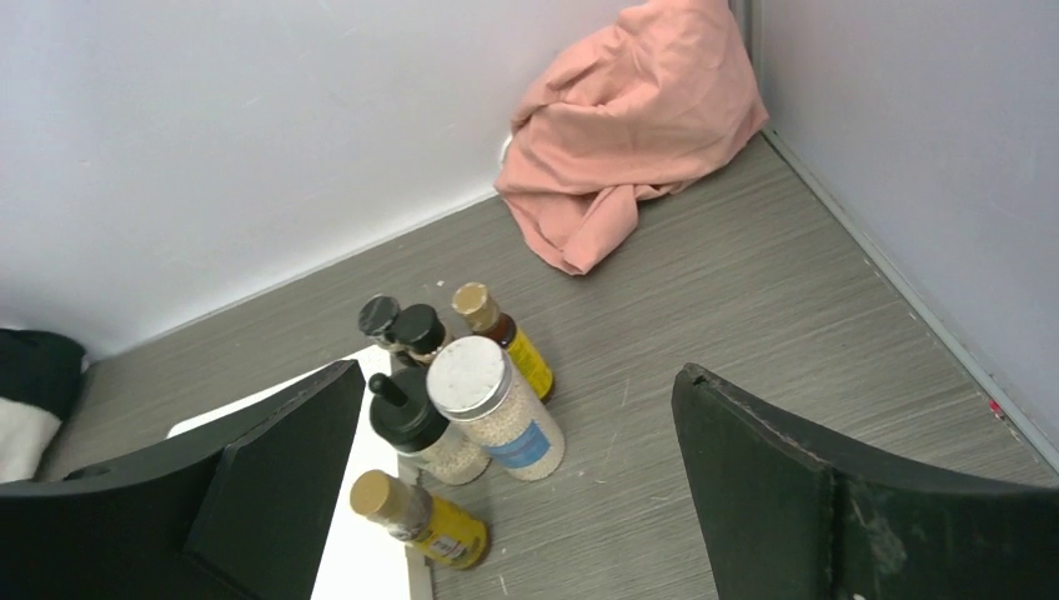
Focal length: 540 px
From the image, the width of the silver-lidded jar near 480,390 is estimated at 0.053m.
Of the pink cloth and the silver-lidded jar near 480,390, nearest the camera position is the silver-lidded jar.
